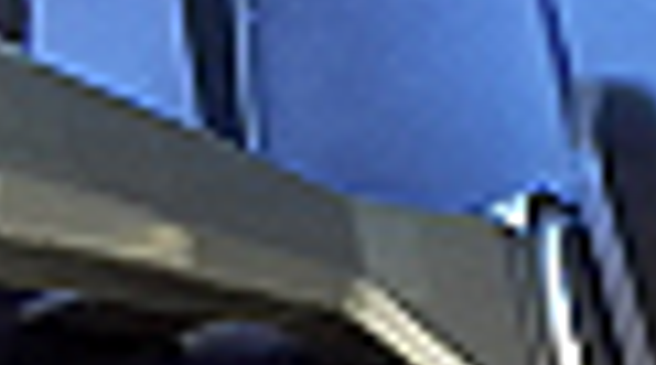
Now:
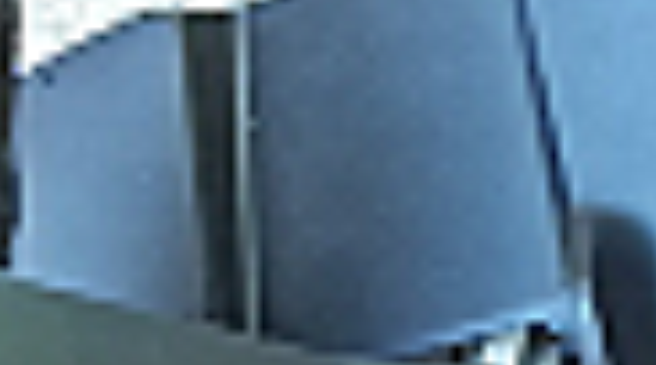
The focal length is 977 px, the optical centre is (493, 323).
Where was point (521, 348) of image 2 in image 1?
[527, 212]
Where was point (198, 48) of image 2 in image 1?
out of view
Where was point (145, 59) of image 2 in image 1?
out of view
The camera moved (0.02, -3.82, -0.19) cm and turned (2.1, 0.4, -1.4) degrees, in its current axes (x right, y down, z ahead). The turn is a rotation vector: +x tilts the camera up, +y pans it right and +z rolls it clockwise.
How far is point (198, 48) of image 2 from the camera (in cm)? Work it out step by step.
Match in image 1: out of view, so can't triangulate
Depth ≈ 53.6 cm
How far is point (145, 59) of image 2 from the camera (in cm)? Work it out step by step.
Match in image 1: out of view, so can't triangulate
Depth ≈ 53.4 cm
